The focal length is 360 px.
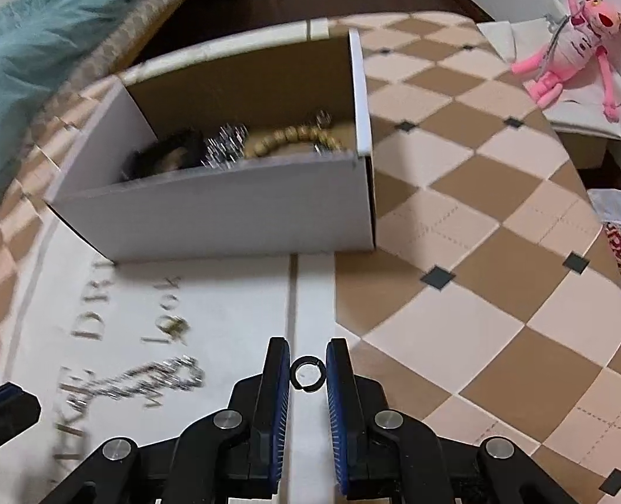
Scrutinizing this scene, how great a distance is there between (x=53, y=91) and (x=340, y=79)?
0.530m

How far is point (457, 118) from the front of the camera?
0.236m

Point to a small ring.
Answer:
(307,373)

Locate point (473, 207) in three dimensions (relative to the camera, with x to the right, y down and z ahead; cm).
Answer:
(9.4, -2.6, 19.4)

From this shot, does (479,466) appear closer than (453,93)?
Yes

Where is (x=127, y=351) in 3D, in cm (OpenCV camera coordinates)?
(-10.7, 5.8, 18.7)

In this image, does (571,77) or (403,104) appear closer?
(403,104)

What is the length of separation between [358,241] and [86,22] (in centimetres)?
70.4

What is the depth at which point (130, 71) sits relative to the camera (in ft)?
1.337

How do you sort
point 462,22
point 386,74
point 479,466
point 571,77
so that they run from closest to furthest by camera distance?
point 479,466 → point 386,74 → point 462,22 → point 571,77

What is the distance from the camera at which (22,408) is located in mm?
128

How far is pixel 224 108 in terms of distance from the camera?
0.249 meters

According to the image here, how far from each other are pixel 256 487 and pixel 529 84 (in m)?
0.828

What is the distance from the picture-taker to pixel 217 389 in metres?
0.167

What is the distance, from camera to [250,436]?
0.071m

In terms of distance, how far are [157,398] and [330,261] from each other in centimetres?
12.0

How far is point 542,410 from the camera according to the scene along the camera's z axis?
13.0cm

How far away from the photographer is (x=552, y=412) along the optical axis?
12.8 cm
